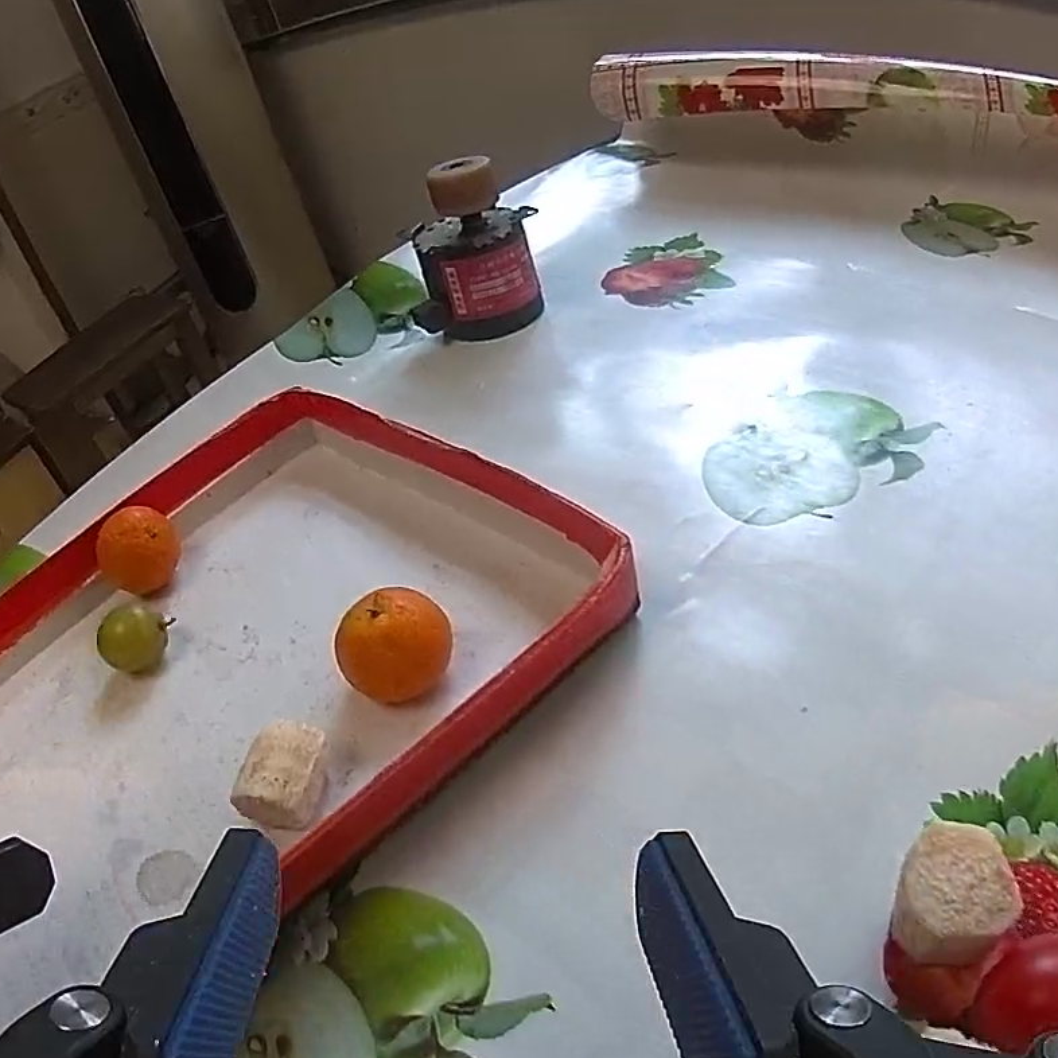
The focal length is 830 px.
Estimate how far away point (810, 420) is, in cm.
30.1
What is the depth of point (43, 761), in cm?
28.4
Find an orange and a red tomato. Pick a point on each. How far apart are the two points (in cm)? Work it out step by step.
Orange: pixel (397, 634), depth ≈ 24.2 cm
Red tomato: pixel (1047, 987), depth ≈ 12.8 cm
Offset across the image ≈ 15.8 cm
Depth offset = 24.2 - 12.8 = 11.4 cm
Total distance = sqrt(offset across the image^2 + depth offset^2) = sqrt(15.8^2 + 11.4^2) = 19.5 cm
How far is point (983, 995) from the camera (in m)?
0.14
